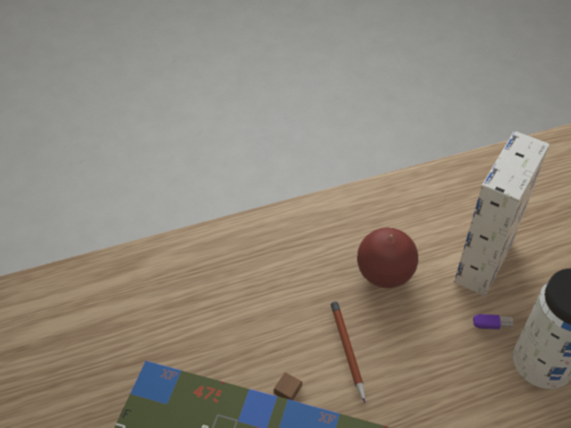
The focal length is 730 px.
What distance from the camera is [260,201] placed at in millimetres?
2107

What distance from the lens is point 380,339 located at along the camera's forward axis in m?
0.855

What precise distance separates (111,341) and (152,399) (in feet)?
0.439

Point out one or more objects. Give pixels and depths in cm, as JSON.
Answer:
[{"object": "block", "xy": [287, 387], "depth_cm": 80.3}, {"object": "pen", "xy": [348, 349], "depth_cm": 83.6}, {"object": "plug", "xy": [492, 321], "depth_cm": 85.5}, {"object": "box", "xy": [500, 211], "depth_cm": 77.7}]

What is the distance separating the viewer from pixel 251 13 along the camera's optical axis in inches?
105.92

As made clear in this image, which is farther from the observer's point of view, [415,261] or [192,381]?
[415,261]

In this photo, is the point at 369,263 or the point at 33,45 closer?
the point at 369,263

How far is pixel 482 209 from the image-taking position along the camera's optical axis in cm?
79.0

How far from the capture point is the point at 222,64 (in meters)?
2.506

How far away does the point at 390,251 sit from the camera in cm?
85.4

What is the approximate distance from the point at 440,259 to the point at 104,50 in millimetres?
1945

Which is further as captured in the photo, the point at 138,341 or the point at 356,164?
the point at 356,164

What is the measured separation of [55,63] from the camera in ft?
8.274

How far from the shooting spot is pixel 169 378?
76.6cm

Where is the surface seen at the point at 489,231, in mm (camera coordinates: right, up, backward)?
(226, -19, -807)

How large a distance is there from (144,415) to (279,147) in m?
1.566

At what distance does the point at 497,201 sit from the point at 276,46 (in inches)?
74.90

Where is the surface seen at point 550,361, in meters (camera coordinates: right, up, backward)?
(0.278, -0.155, -0.764)
